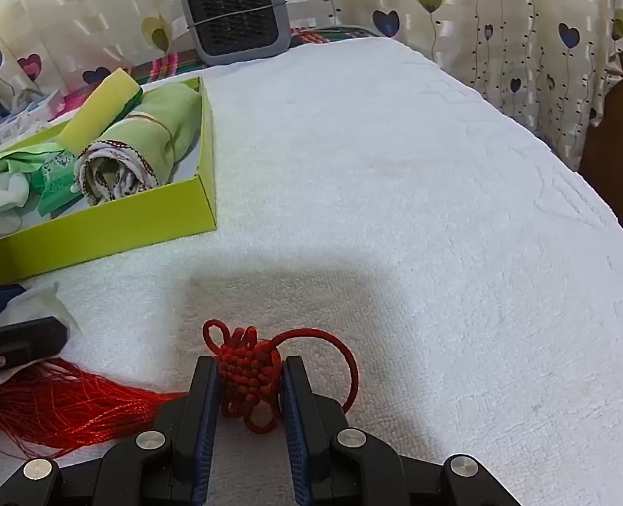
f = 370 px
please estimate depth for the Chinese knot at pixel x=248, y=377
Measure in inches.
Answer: 4.1 inches
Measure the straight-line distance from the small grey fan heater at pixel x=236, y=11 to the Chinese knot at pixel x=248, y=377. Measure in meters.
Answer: 0.387 meters
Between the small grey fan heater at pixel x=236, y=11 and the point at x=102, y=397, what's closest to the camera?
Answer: the point at x=102, y=397
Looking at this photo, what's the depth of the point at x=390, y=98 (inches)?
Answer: 10.3 inches
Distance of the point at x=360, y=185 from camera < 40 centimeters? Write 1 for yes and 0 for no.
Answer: 1
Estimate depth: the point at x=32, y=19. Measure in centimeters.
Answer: 34.0 centimeters
